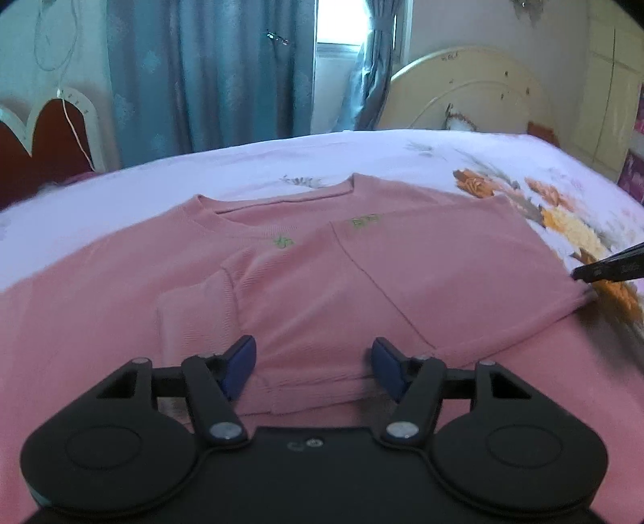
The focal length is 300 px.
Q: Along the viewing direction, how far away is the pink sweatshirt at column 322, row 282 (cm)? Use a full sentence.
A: In camera coordinates, the pink sweatshirt at column 322, row 282 has a depth of 21.2 cm.
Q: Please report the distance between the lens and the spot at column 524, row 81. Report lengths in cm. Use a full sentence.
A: In camera coordinates, the spot at column 524, row 81 has a depth of 132.9 cm.
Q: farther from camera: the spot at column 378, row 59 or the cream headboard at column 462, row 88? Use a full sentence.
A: Between the spot at column 378, row 59 and the cream headboard at column 462, row 88, the object deeper in the scene is the cream headboard at column 462, row 88.
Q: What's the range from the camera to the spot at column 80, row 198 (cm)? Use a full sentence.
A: Relative to the camera, the spot at column 80, row 198 sits at a depth of 33.7 cm.
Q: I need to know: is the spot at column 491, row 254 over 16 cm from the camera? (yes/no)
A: Yes
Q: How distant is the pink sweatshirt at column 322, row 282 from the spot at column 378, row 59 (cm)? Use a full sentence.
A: As the crow flies, the spot at column 378, row 59 to the pink sweatshirt at column 322, row 282 is 135.0 cm.
